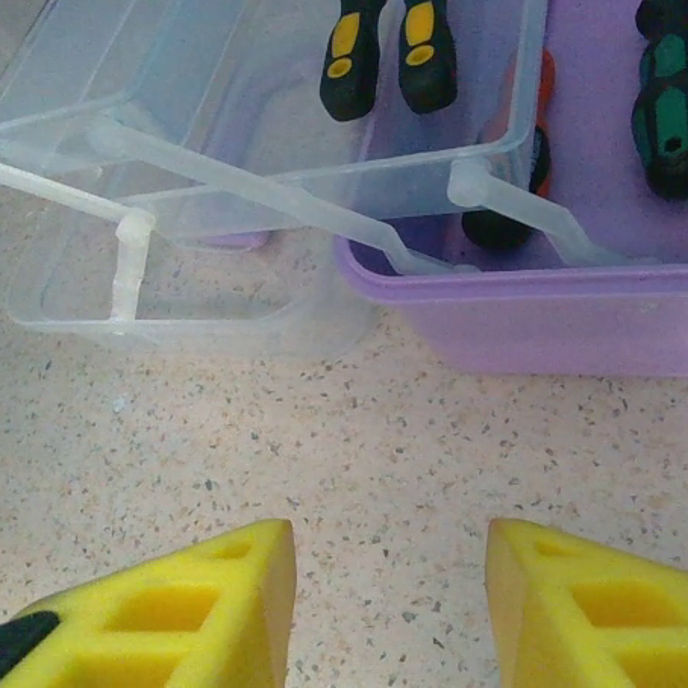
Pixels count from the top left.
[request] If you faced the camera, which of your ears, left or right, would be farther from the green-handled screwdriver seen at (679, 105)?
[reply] Right
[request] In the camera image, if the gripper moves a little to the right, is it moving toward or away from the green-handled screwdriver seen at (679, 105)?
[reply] Toward
